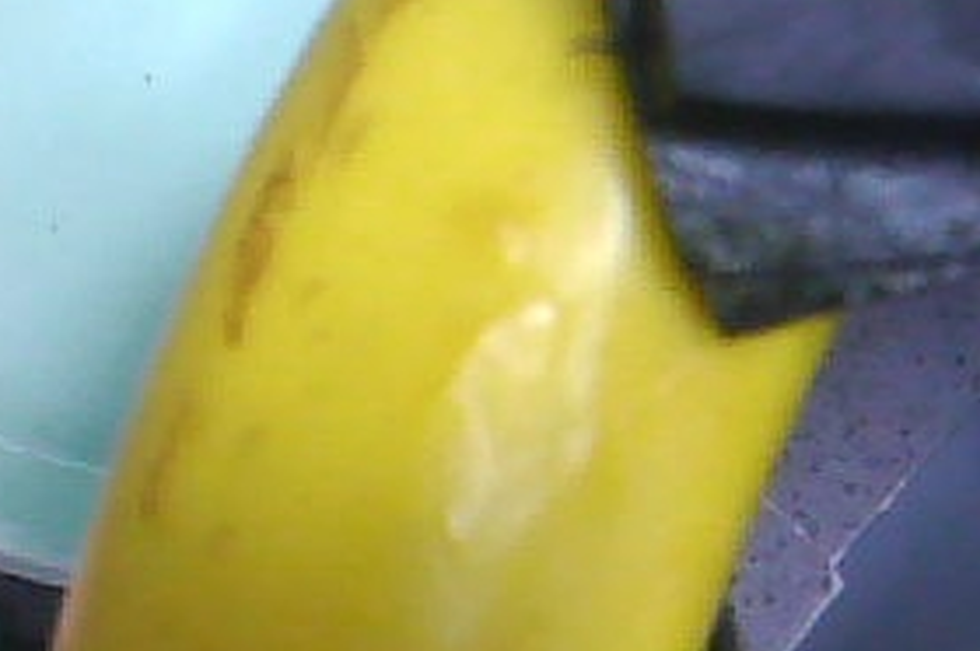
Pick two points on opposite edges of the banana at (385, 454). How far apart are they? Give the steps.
True size ~ 3.6 cm
Edges: (147, 394), (738, 545)
Size in pixels = sqrt((738 - 147)**2 + (545 - 394)**2) = 610 px
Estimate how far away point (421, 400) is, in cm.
9.1
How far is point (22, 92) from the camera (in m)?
0.303
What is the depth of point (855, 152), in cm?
8.7
